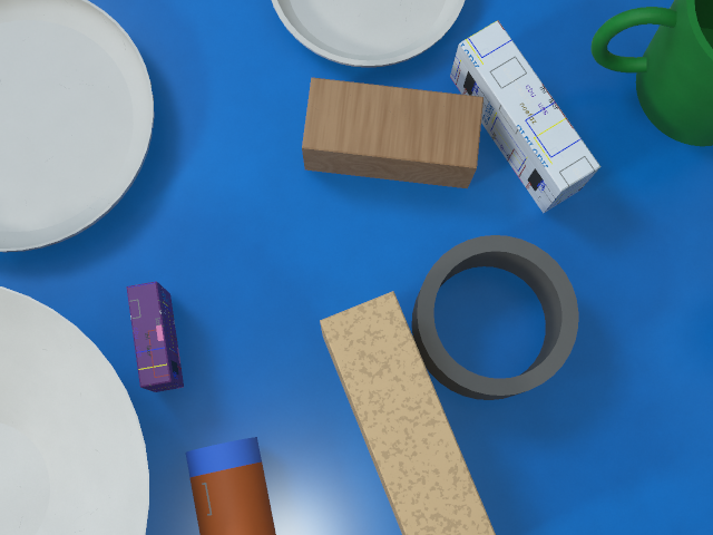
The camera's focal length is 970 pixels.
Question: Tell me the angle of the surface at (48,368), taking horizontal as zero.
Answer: 45°

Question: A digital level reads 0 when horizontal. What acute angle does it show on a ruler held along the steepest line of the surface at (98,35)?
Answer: 29°

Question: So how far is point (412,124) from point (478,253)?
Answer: 9 centimeters

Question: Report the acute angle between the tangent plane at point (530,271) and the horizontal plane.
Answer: 90°

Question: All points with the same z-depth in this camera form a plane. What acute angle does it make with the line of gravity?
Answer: 79°

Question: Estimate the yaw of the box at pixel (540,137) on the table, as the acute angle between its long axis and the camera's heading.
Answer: 35°

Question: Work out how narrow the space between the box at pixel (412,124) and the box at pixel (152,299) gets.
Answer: 12 centimeters

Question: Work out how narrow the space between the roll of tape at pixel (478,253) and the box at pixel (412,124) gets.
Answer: 4 centimeters

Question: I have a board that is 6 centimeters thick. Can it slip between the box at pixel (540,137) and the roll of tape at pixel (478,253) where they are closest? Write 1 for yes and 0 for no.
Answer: 0

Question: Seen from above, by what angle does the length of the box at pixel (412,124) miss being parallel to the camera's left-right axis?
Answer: 7°

